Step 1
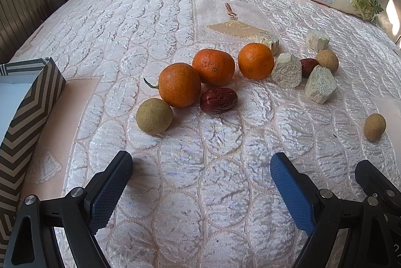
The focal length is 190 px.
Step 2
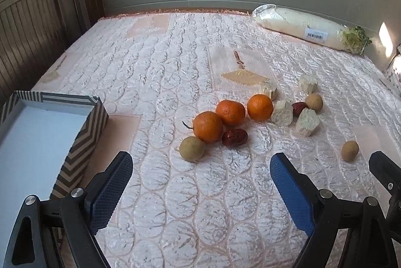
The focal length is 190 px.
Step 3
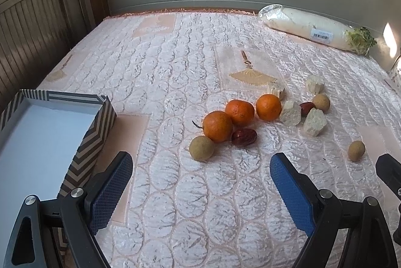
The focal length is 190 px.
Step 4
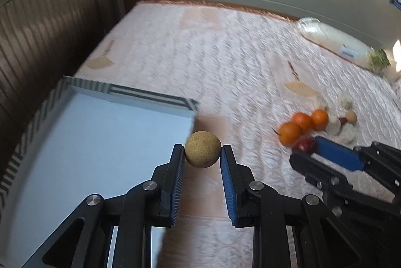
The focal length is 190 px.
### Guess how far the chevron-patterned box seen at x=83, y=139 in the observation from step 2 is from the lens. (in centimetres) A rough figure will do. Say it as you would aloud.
seventeen centimetres

